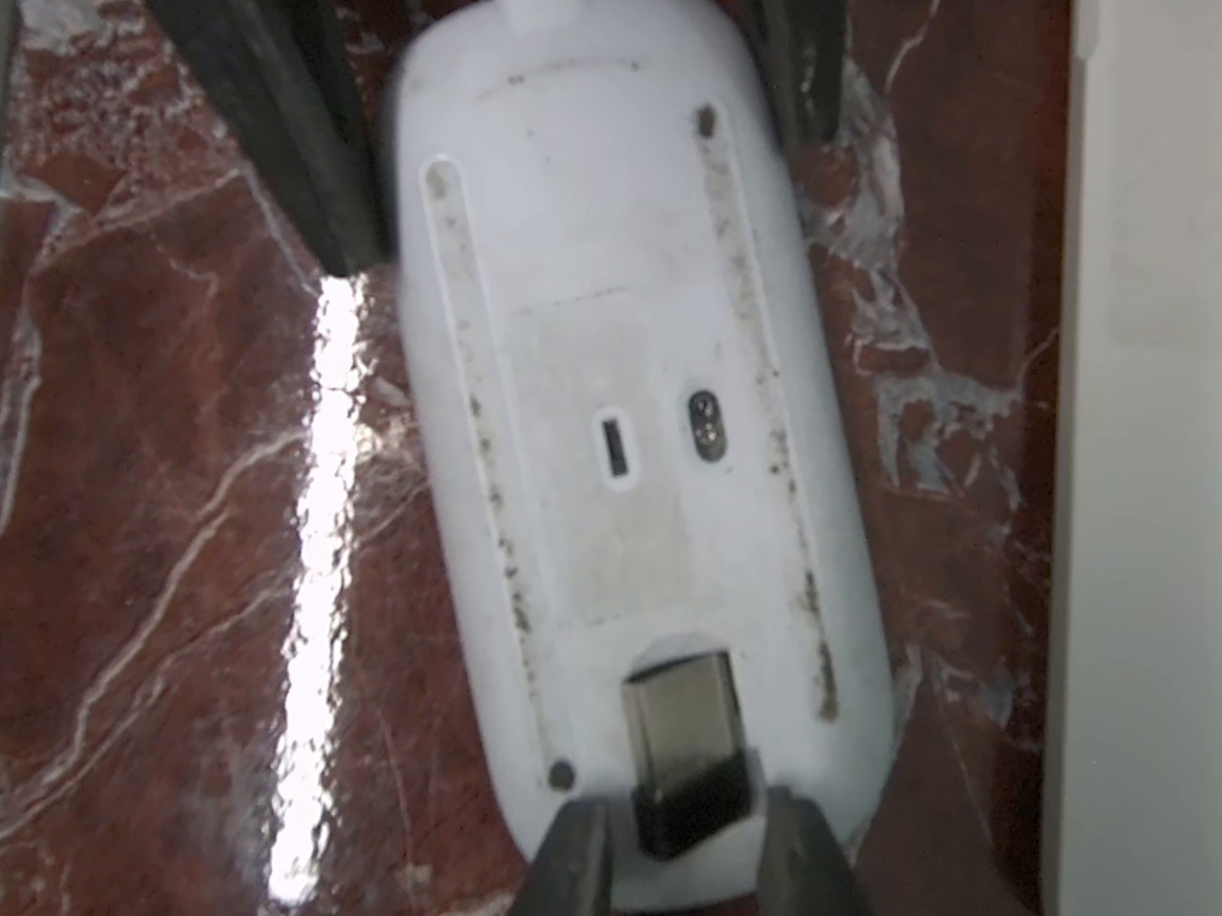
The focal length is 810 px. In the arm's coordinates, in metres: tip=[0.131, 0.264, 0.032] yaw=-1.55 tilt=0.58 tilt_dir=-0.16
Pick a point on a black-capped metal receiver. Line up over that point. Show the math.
Black-capped metal receiver: pixel (683, 731)
Going straight down, the gripper lands at: (691, 841)
Error right in the picture ~ -0.002 m
Error up in the picture ~ 0.012 m
Picture right, in the arm's axes = (cos(yaw), sin(yaw)) = (cos(-1.55), sin(-1.55)) = (0.021, -1.000)
Picture up, in the arm's axes = (-sin(yaw), cos(yaw)) = (1.000, 0.021)
Move = error right * picture right + error up * picture up = -0.002 * (0.021, -1.000) + 0.012 * (1.000, 0.021) = (0.012, 0.002) m
Target = tip + move = (0.131, 0.264) + (0.012, 0.002) = (0.143, 0.266) m
Length of the move = sqrt(0.012**2 + 0.002**2) = 0.012 m
Lined up to begin with (within 0.02 m)? 0.012 < 0.02, so yes
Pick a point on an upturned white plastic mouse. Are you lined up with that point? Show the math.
Upturned white plastic mouse: pixel (626, 366)
Going straight down, the gripper lands at: (691, 841)
Error right in the picture ~ -0.009 m
Error up in the picture ~ 0.052 m
Picture right, in the arm's axes = (cos(yaw), sin(yaw)) = (cos(-1.55), sin(-1.55)) = (0.021, -1.000)
Picture up, in the arm's axes = (-sin(yaw), cos(yaw)) = (1.000, 0.021)
Move = error right * picture right + error up * picture up = -0.009 * (0.021, -1.000) + 0.052 * (1.000, 0.021) = (0.052, 0.010) m
Target = tip + move = (0.131, 0.264) + (0.052, 0.010) = (0.183, 0.274) m
Length of the move = sqrt(0.052**2 + 0.010**2) = 0.053 m
Lined up (within 0.02 m)? 0.053 >= 0.02, so no
